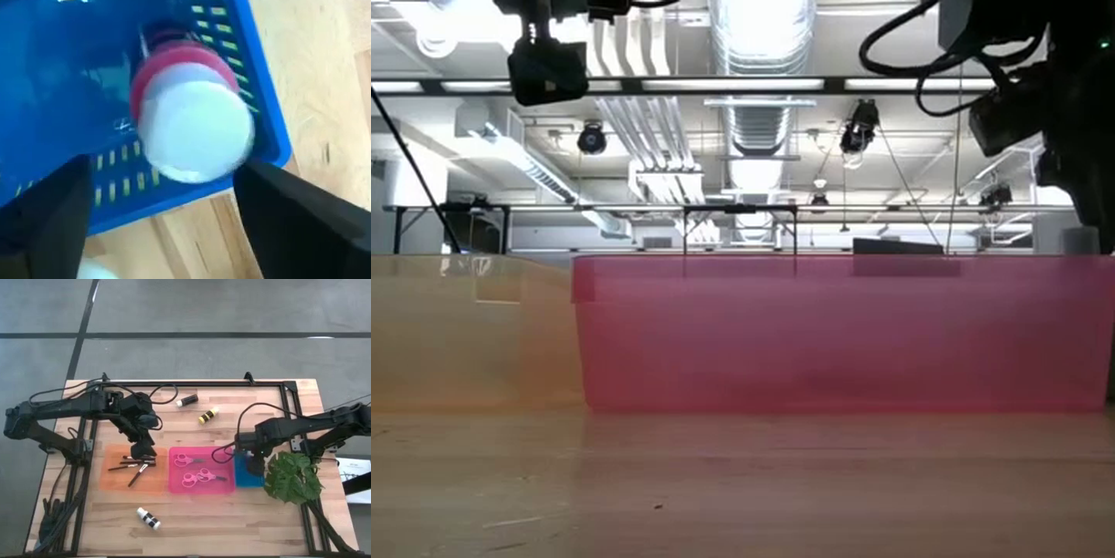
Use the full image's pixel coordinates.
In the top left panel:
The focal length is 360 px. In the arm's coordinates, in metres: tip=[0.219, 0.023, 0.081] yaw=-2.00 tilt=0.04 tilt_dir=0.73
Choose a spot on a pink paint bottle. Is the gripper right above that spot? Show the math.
Pink paint bottle: pixel (188, 114)
Going straight down, the gripper lands at: (162, 89)
Error right in the image ≈ 0.003 m
Error up in the image ≈ 0.025 m, ignoring height (the point only appears below the landing spot because of the viewpoint)
Image right, in the arm's axes = (cos(yaw), sin(yaw)) = (cos(-2.00), sin(-2.00)) = (-0.416, -0.909)
Image up, in the arm's axes = (-sin(yaw), cos(yaw)) = (0.909, -0.416)
Move = error right × image right + error up × image up = 0.003 × (-0.416, -0.909) + 0.025 × (0.909, -0.416) = (0.021, -0.013) m
Target = tip + move = (0.219, 0.023) + (0.021, -0.013) = (0.240, 0.010) m
Distance to move = √(0.021² + (-0.013)²) = 0.025 m
Lined up (within 0.02 m)? 0.025 ≥ 0.02, so no
